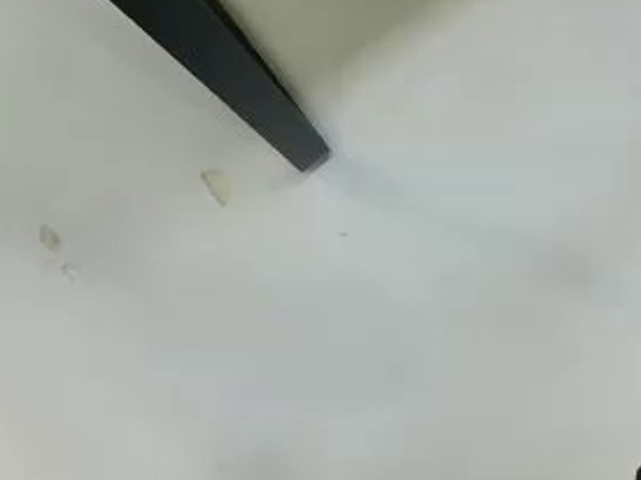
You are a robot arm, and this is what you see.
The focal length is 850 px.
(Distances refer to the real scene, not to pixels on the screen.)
the point at (336, 94) ↔ the point at (152, 1) distance:
0.123 m
d(the point at (182, 145), the point at (453, 110)):
0.084 m
distance the point at (155, 168) to the point at (348, 5):
0.079 m
the point at (155, 168) z-depth:
0.262 m
viewer distance to the point at (348, 5):
0.258 m
